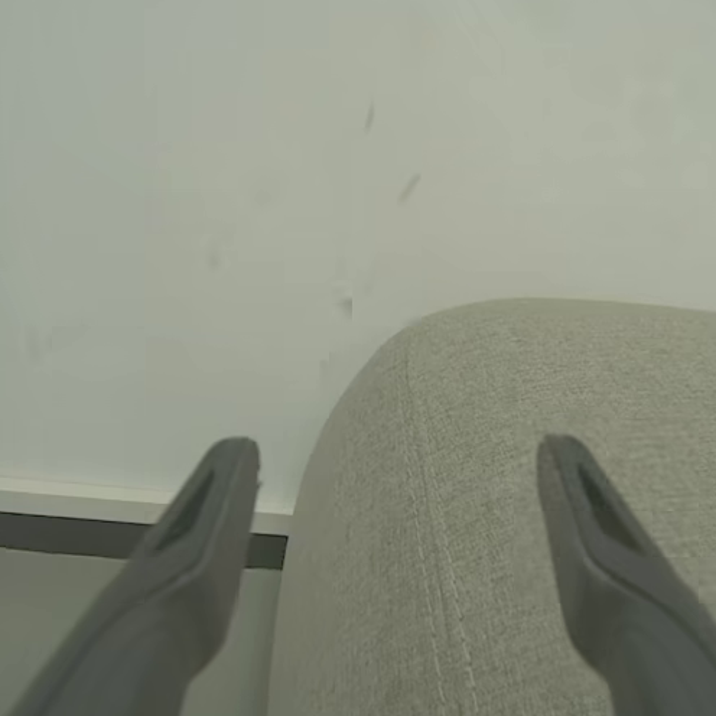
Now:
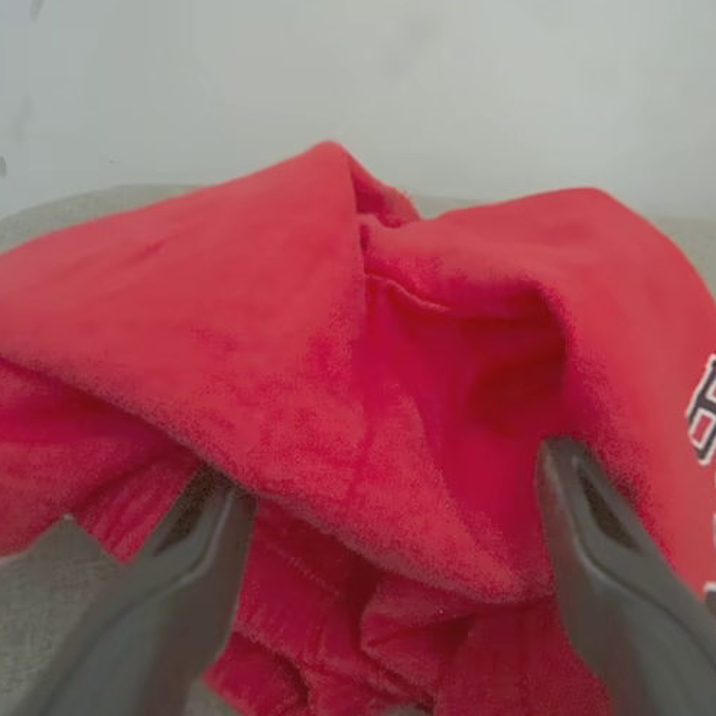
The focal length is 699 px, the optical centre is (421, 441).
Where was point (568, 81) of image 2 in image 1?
out of view
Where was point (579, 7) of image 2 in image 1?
out of view
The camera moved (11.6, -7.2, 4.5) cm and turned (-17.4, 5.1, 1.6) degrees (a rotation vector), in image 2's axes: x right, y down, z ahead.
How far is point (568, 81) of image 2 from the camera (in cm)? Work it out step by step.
Match in image 1: out of view, so can't triangulate
Estimated depth ≈ 38.2 cm
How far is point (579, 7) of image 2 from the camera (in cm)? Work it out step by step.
Match in image 1: out of view, so can't triangulate
Estimated depth ≈ 35.4 cm
